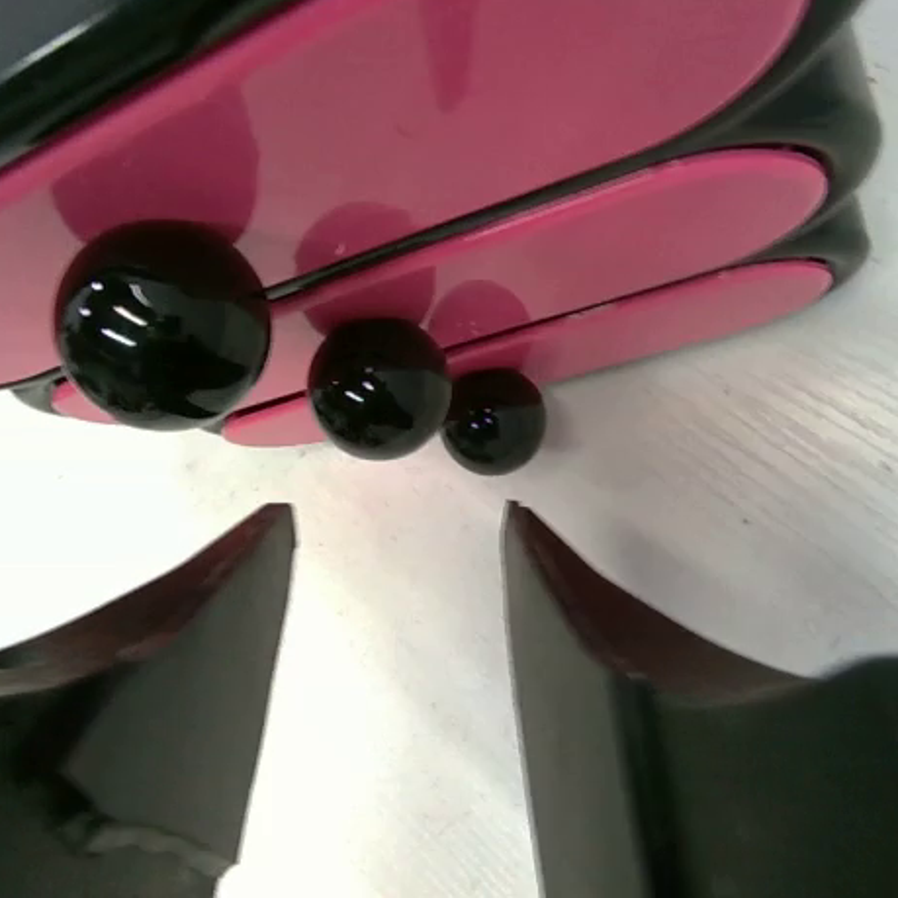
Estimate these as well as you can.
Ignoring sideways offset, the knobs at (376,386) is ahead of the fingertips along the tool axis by 2.1 cm.
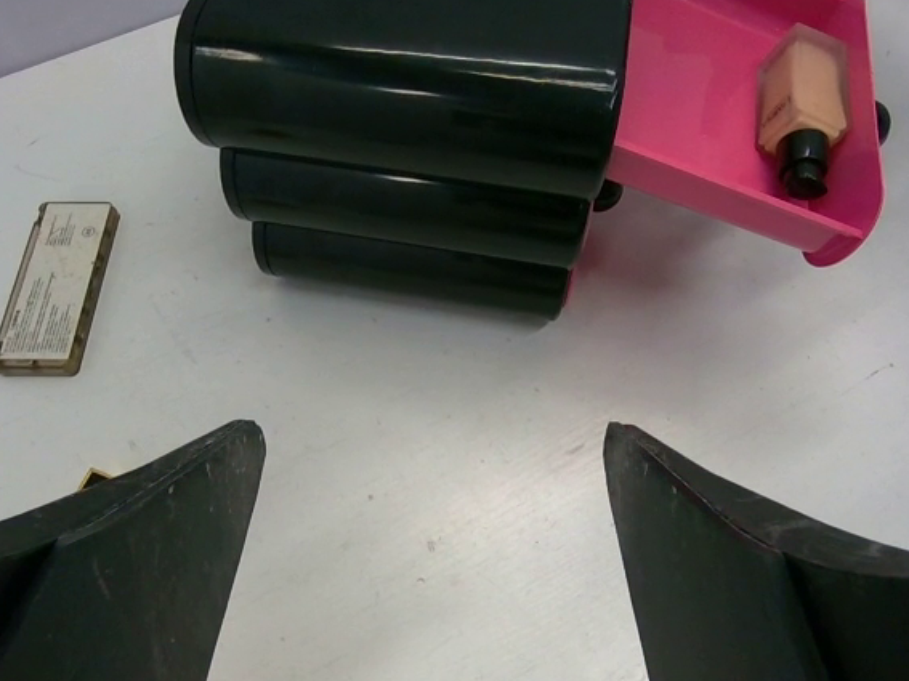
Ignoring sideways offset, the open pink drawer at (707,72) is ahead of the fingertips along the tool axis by 26.5 cm.
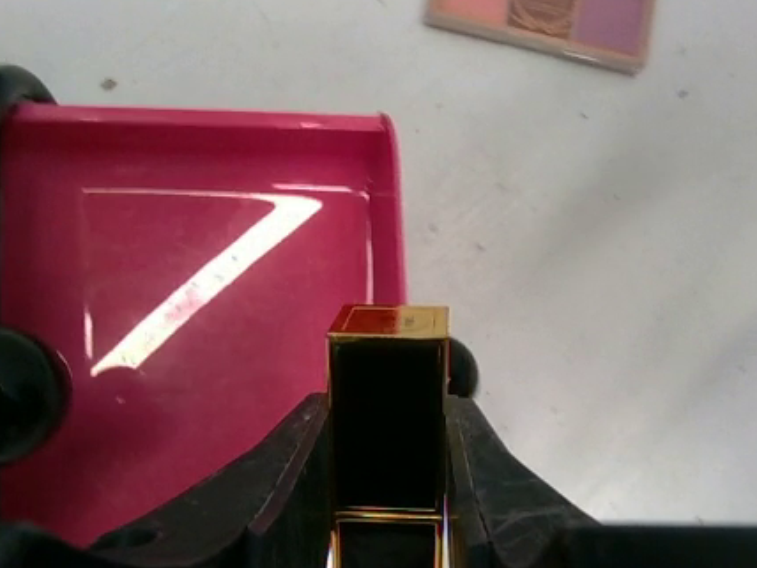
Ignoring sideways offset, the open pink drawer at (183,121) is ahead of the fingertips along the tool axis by 10.1 cm.
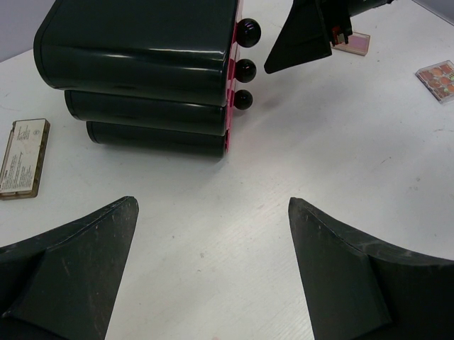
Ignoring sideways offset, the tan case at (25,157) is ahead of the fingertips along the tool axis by 18.9 cm.
